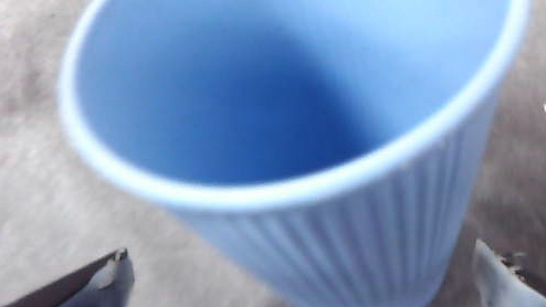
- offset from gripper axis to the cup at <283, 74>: 0.7 centimetres to the left, 4.6 centimetres up.
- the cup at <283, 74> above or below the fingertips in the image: Above.
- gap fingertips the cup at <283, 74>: 5.3 centimetres.
